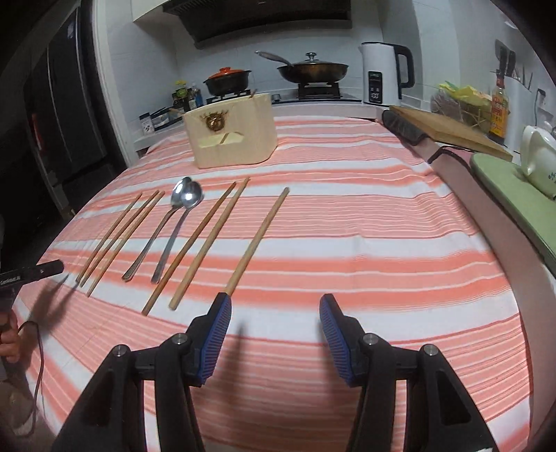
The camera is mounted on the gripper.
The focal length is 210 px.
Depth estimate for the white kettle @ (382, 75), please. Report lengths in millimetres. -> Depth: 467 millimetres.
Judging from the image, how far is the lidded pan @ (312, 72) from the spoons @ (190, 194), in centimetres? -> Around 75.8 centimetres, point to point.
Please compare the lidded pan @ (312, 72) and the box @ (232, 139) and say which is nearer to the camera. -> The box is the nearer one.
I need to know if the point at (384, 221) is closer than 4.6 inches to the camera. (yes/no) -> No.
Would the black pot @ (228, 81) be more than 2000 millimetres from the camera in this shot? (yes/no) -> No.
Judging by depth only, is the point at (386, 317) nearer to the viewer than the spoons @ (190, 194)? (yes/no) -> Yes.
